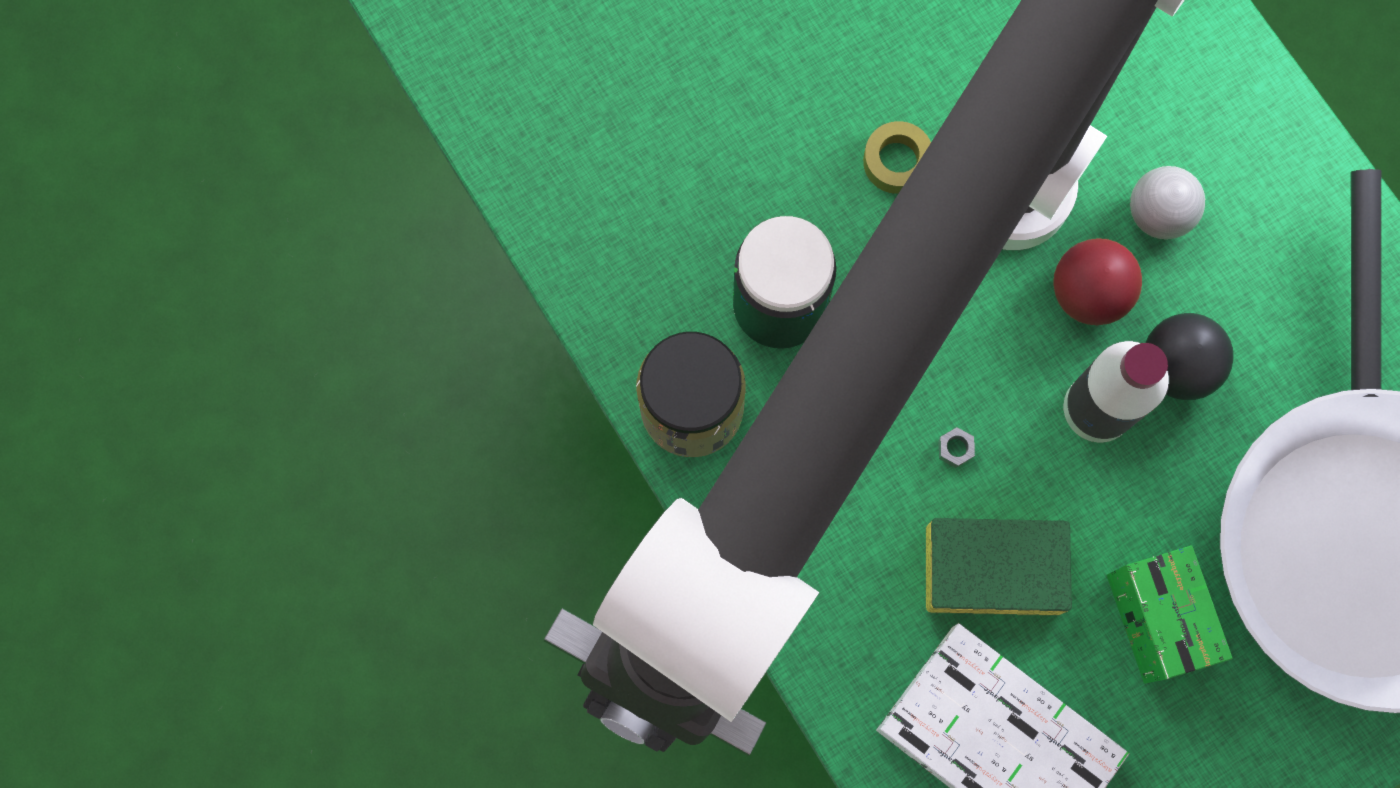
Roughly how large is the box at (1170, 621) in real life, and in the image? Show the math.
Actual size ≈ 8.5 cm
Edges: (1149, 558), (1188, 672)
Apparent size = sqrt((1188 - 1149)^2 + (672 - 558)^2) = 120 px
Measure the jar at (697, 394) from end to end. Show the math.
Actual size ≈ 7.7 cm
Edges: (637, 394), (744, 394)
Apparent size = 744 - 637 = 107 px
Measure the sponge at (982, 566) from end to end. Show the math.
Actual size ≈ 10.6 cm
Edges: (926, 565), (1070, 568)
Apparent size = sqrt((1070 - 926)^2 + (568 - 565)^2) = 144 px
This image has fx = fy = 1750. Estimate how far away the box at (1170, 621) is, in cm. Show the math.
Distance from the camera = focal length * actual size / apparent size = 1750 * 8.5 / 120 = 124.0 cm
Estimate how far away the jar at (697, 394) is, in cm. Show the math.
Distance from the camera = focal length * actual size / apparent size = 1750 * 7.7 / 107 = 125.9 cm
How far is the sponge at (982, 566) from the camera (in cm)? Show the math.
Distance from the camera = focal length * actual size / apparent size = 1750 * 10.6 / 144 = 128.8 cm
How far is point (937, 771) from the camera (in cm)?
127.2
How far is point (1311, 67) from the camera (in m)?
2.341
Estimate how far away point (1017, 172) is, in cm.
81.8
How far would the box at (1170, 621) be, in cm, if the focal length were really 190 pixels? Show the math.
Distance from the camera = focal length * actual size / apparent size = 190 * 8.5 / 120 = 13.5 cm
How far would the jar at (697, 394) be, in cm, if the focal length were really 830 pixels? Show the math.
Distance from the camera = focal length * actual size / apparent size = 830 * 7.7 / 107 = 59.7 cm
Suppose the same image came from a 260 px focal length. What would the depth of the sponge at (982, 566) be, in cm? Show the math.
Distance from the camera = focal length * actual size / apparent size = 260 * 10.6 / 144 = 19.1 cm
